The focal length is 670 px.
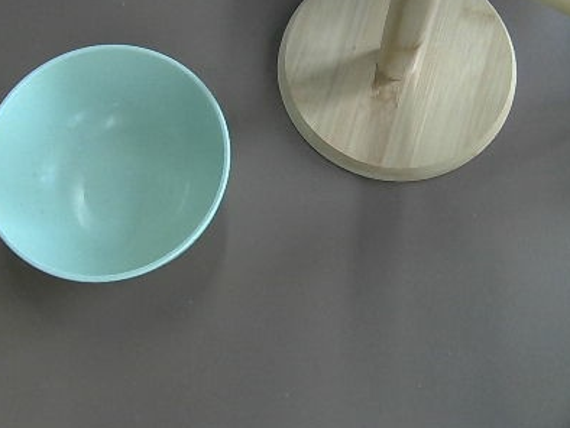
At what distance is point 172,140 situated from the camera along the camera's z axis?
0.40m

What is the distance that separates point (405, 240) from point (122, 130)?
7.24 inches

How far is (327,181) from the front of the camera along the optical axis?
41.0 cm

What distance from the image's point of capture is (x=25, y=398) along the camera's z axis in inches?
15.06

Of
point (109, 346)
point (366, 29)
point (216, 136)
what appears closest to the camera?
point (216, 136)

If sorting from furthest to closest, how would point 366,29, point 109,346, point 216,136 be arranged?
1. point 366,29
2. point 109,346
3. point 216,136

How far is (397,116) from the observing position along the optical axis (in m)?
0.41

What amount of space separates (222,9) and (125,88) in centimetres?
9.6

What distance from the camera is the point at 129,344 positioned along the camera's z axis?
0.39 metres

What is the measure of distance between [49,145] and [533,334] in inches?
11.84

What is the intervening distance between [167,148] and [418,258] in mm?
164

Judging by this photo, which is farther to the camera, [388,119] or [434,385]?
[388,119]

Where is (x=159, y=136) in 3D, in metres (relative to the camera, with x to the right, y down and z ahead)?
(-0.075, -0.047, 0.402)

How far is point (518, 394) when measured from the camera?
37.7cm

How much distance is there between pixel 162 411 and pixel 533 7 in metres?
0.34

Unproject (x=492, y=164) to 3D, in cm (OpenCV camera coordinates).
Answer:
(12.8, -3.1, 41.0)

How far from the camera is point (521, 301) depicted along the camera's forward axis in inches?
15.35

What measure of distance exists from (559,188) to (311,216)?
151 mm

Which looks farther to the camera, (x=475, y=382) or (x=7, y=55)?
(x=7, y=55)

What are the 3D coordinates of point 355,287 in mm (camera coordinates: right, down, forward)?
(41, 43, 394)

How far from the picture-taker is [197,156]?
384 millimetres

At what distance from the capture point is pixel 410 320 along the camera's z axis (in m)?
0.39
